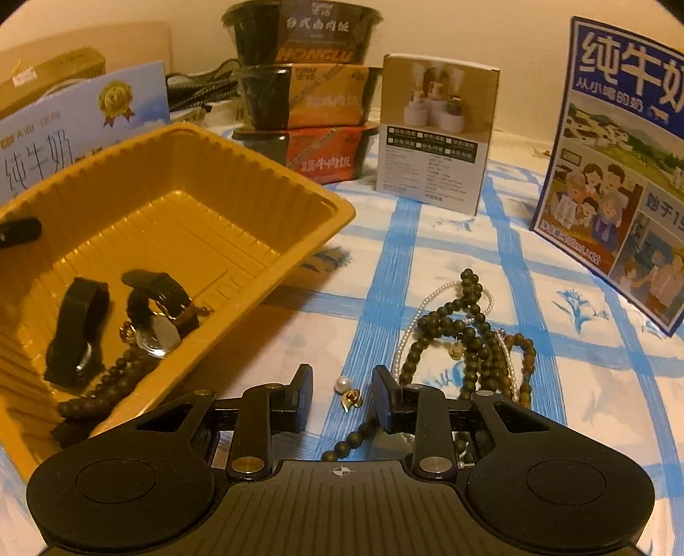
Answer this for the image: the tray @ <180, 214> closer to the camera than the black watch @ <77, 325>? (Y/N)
N
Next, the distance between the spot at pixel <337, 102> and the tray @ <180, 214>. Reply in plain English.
Looks like 237 mm.
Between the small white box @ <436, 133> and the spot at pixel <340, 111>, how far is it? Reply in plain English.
Estimated: 130 mm.
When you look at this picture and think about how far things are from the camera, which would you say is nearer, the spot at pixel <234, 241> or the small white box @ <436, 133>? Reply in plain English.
The spot at pixel <234, 241>, by the look of it.
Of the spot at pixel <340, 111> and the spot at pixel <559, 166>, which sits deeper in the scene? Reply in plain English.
The spot at pixel <340, 111>.
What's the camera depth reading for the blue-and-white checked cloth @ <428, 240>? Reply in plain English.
The camera is 300 mm from the blue-and-white checked cloth @ <428, 240>.
